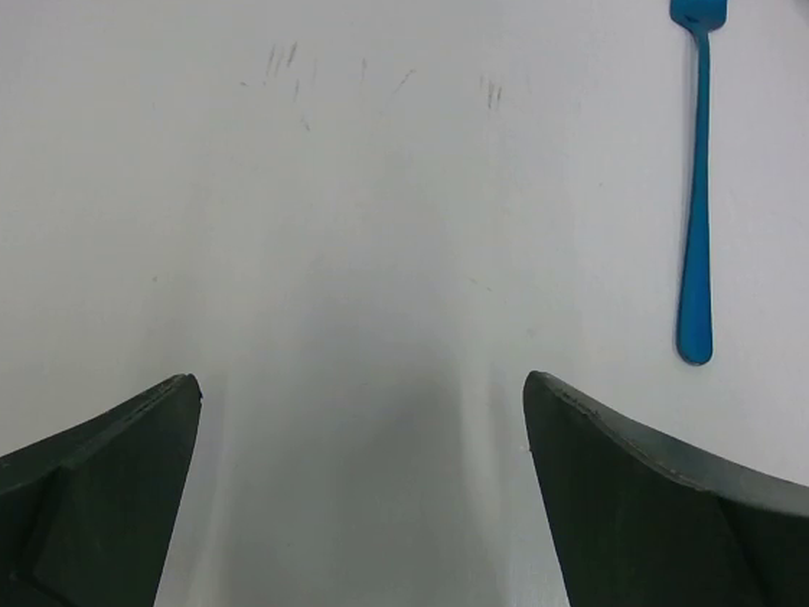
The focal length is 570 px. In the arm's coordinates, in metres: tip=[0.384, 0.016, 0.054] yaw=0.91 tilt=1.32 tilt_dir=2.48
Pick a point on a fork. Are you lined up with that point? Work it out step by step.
Fork: pixel (701, 20)
Spot straight below the gripper: (359, 424)
Gap right in the picture ~ 0.151 m
Gap up in the picture ~ 0.178 m
Picture right, in the arm's axes = (cos(yaw), sin(yaw)) = (cos(0.91), sin(0.91)) = (0.614, 0.790)
Picture up, in the arm's axes = (-sin(yaw), cos(yaw)) = (-0.790, 0.614)
Move = gap right * picture right + gap up * picture up = 0.151 * (0.614, 0.790) + 0.178 * (-0.790, 0.614) = (-0.048, 0.229) m
New position = tip + move = (0.384, 0.016) + (-0.048, 0.229) = (0.336, 0.245) m
Distance to move = sqrt((-0.048)**2 + 0.229**2) = 0.234 m
Lined up (within 0.02 m)? 0.234 >= 0.02, so no
